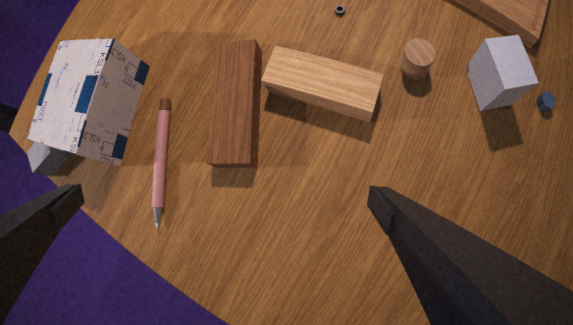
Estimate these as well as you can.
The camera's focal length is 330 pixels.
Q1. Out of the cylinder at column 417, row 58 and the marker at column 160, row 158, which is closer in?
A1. cylinder

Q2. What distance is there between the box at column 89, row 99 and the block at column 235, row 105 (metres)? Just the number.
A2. 0.141

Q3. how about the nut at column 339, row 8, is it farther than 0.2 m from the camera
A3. yes

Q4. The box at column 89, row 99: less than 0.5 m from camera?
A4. yes

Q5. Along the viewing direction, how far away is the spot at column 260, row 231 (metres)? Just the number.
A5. 0.287

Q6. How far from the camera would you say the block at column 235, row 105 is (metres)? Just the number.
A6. 0.284

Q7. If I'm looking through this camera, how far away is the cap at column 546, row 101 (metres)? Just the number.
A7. 0.245

